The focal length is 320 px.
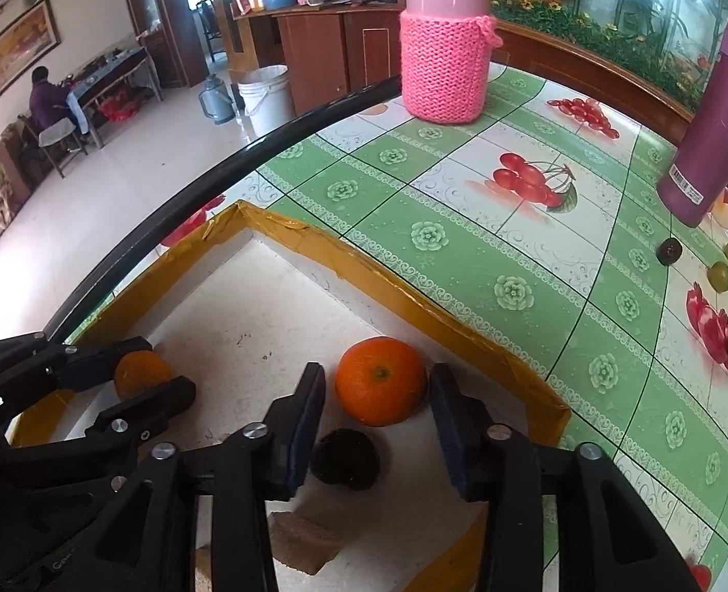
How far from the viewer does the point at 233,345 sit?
0.15 metres

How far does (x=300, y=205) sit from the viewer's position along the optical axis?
197mm

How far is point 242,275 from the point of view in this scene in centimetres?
16.7

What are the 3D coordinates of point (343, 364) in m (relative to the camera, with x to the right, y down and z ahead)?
(-0.008, 0.026, 0.117)

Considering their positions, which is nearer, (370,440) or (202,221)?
(370,440)

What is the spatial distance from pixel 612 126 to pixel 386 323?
36.4cm

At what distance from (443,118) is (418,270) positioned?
6.25 inches

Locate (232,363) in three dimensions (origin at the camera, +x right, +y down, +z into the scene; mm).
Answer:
(-64, 33, 143)

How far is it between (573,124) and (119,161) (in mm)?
2831

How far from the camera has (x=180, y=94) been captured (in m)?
2.38

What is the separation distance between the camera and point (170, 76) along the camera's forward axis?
8.090ft

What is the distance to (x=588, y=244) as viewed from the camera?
167 mm

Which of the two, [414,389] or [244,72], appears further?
[244,72]

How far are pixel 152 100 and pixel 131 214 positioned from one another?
240.9 centimetres

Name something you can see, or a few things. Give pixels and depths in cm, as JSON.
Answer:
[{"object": "dark round fruit", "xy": [344, 458], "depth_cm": 10.4}]

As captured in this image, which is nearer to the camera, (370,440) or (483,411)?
(483,411)

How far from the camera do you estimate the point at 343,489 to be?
0.365 ft

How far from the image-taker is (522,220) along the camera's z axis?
0.588 ft
